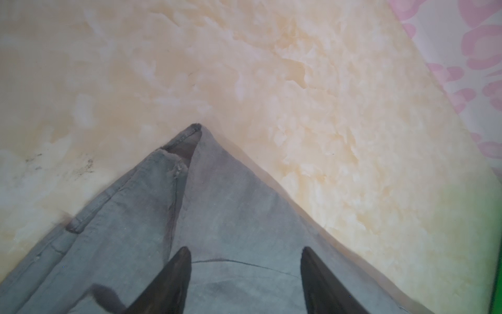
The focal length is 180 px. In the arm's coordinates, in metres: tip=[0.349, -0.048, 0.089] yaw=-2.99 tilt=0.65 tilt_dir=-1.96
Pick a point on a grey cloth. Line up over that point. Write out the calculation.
Grey cloth: pixel (190, 198)
Spot straight below the gripper: (215, 224)
Offset right in the image ≈ -0.022 m
Offset up in the image ≈ 0.023 m
Image right, in the arm's axes = (cos(yaw), sin(yaw)) = (cos(-2.99), sin(-2.99)) = (-0.989, -0.151)
Image up, in the arm's axes = (-sin(yaw), cos(yaw)) = (0.151, -0.989)
Move = offset right × image right + offset up × image up = -0.022 × (-0.989, -0.151) + 0.023 × (0.151, -0.989) = (0.025, -0.019) m
New position = tip + move = (0.349, -0.048) + (0.025, -0.019) = (0.374, -0.067) m
Distance to move = √(0.025² + (-0.019)²) = 0.031 m
Already lined up (within 0.02 m)? 0.031 ≥ 0.02, so no
